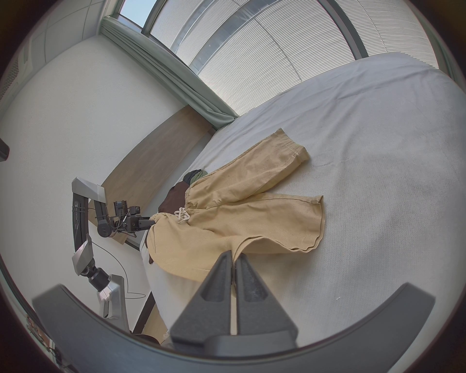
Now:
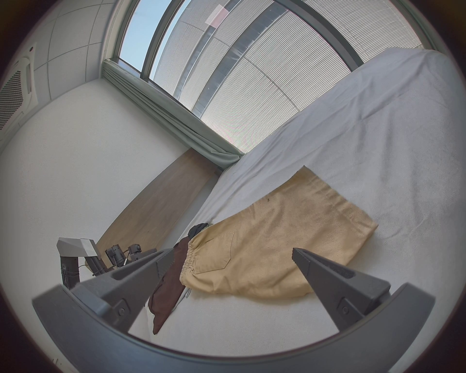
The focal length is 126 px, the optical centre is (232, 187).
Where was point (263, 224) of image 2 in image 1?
[245, 162]
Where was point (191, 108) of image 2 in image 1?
[188, 63]
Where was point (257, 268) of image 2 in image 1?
[237, 185]
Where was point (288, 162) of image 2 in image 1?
[273, 124]
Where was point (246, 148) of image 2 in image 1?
[242, 110]
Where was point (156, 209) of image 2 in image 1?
[152, 160]
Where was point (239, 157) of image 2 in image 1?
[234, 119]
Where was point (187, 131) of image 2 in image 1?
[185, 88]
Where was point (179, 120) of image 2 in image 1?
[178, 77]
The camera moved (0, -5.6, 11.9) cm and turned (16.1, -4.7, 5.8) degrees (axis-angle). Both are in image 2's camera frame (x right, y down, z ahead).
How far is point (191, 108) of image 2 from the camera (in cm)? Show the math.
Same point in image 1: (188, 63)
Lens distortion: too large to triangulate
Depth ~ 119.2 cm
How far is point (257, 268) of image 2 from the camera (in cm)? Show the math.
Same point in image 1: (237, 185)
Lens distortion: too large to triangulate
Depth ~ 19.0 cm
